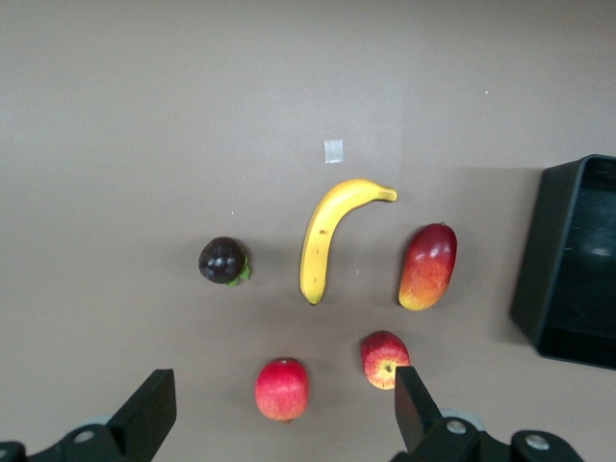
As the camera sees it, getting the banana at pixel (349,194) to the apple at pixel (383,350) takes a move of 0.043 m to the right, 0.200 m down and 0.001 m back.
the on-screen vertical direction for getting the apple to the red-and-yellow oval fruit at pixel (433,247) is up
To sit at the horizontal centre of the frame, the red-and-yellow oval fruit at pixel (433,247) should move left.
